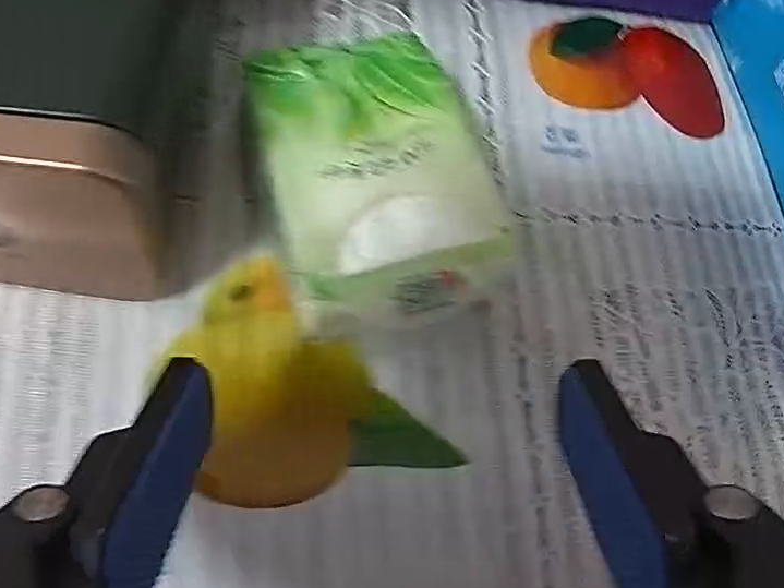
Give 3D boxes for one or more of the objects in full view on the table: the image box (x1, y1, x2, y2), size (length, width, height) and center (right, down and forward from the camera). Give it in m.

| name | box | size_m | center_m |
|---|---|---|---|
| green tissue pack | [245, 33, 514, 336] | [0.073, 0.055, 0.025] | [-0.005, -0.029, 0.170] |

